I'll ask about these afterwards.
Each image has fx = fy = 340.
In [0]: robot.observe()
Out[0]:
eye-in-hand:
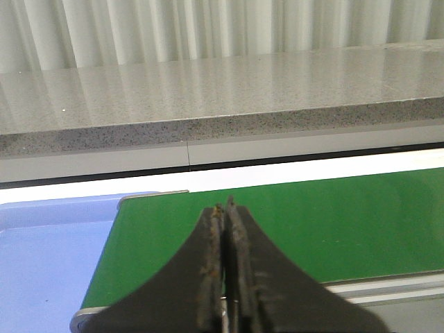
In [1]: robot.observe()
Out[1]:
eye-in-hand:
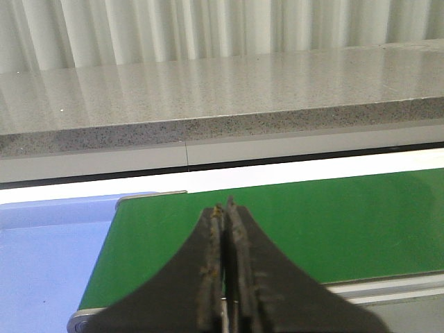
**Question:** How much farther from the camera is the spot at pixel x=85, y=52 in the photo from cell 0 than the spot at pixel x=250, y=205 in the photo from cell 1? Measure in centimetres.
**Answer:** 66.1 cm

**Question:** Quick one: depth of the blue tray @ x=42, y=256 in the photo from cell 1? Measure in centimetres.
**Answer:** 39.8 cm

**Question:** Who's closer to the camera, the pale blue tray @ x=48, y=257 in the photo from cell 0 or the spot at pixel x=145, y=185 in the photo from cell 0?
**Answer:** The pale blue tray @ x=48, y=257 in the photo from cell 0

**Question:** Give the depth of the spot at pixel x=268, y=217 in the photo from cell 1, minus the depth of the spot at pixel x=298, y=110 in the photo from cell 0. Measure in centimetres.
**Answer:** -21.6 cm

